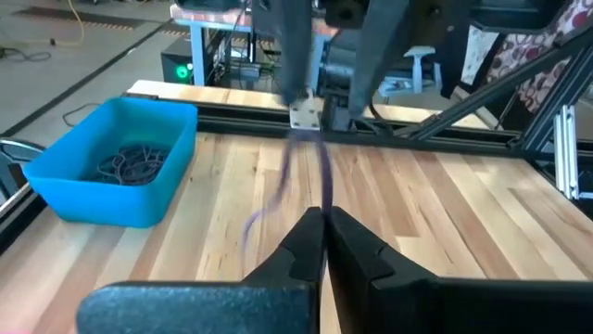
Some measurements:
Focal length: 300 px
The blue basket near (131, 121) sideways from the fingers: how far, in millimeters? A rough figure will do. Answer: 259 millimetres to the left
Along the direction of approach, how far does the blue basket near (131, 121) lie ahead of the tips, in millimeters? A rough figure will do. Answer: 342 millimetres
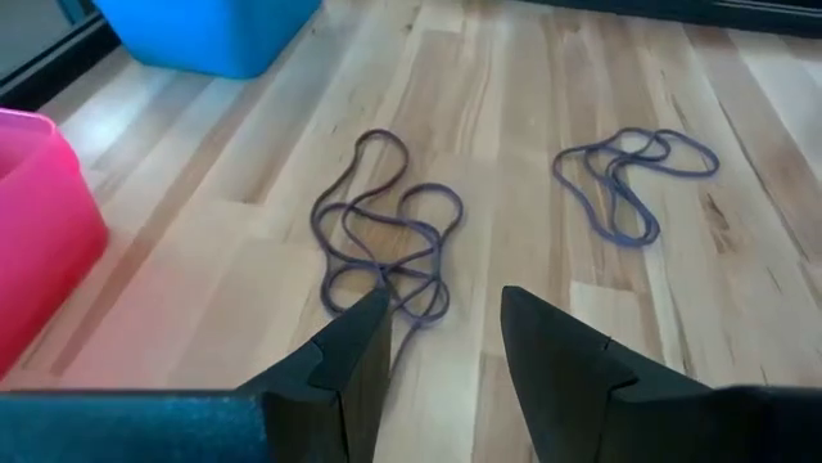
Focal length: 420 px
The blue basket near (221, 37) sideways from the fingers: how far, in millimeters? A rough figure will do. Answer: 146 millimetres to the left
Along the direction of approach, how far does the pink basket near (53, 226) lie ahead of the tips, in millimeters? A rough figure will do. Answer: 76 millimetres
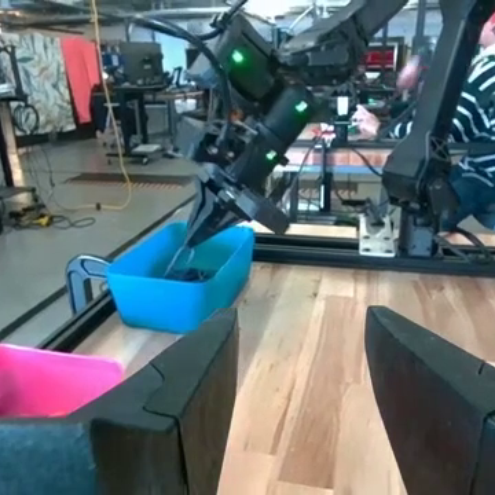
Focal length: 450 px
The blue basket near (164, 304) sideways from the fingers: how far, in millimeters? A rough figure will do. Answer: 120 millimetres to the left
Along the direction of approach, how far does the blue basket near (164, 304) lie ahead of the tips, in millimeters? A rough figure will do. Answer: 325 millimetres
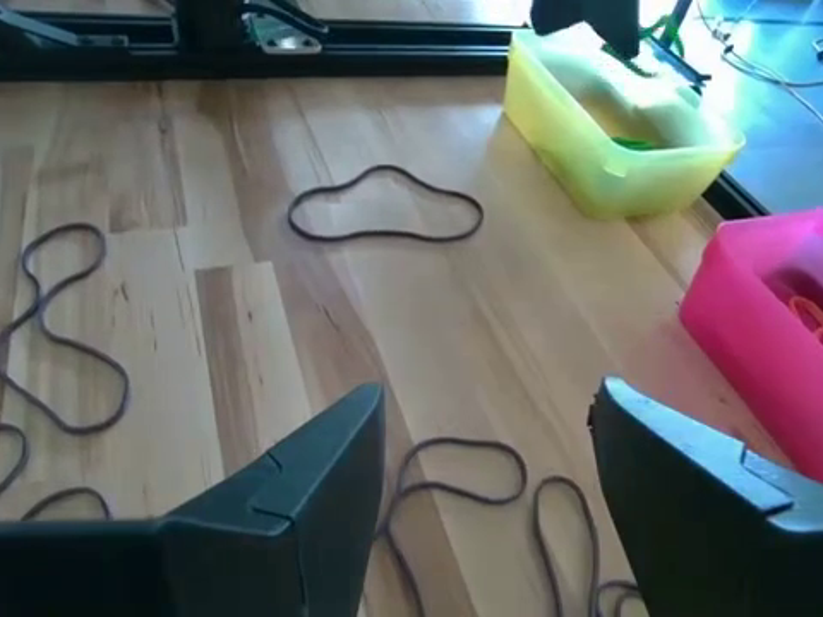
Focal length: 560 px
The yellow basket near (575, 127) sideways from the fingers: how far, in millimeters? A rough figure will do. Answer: 87 millimetres to the right
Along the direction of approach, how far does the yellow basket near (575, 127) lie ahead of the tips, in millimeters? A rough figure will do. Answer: 339 millimetres
